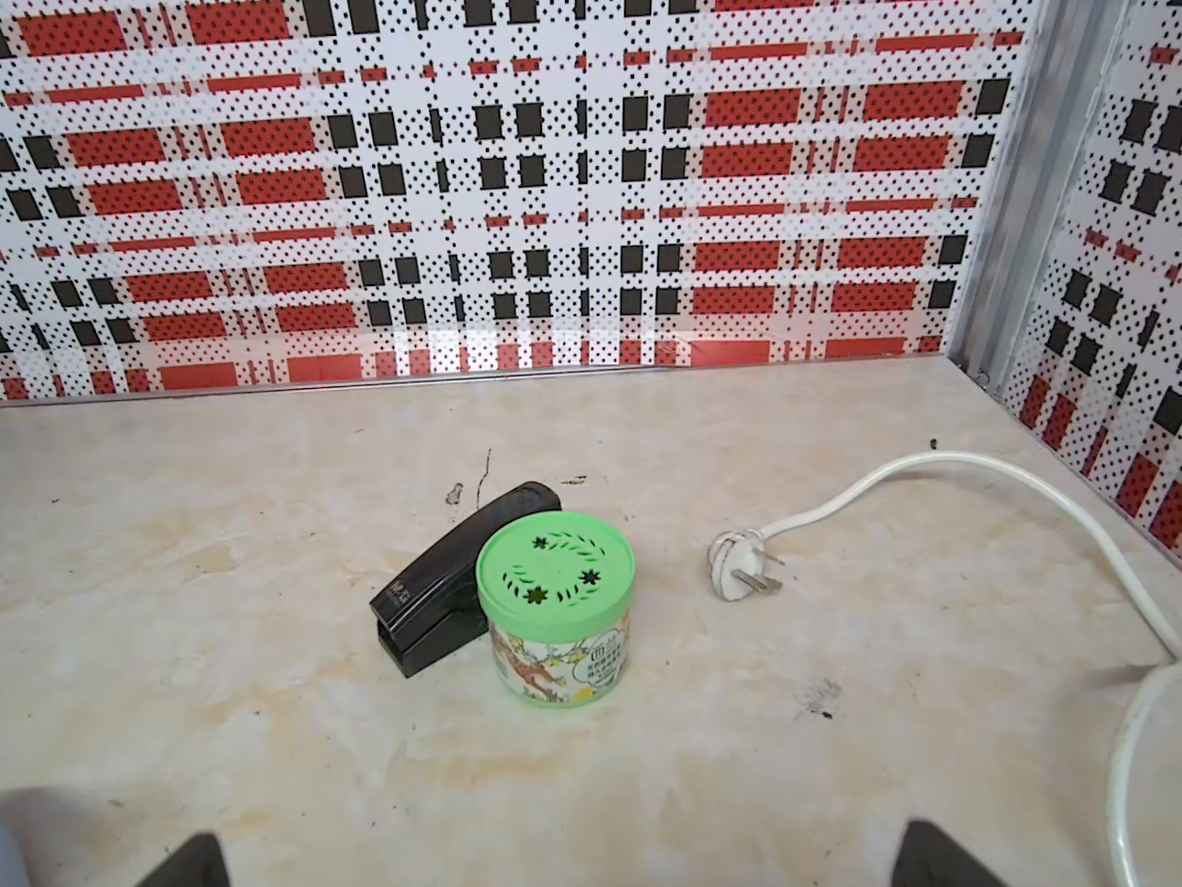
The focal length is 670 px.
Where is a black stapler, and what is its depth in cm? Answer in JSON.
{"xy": [430, 614], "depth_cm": 30.1}
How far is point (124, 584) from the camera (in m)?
0.37
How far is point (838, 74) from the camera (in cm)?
48.0
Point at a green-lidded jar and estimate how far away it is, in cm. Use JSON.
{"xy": [556, 564], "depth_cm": 28.7}
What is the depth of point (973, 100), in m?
0.48
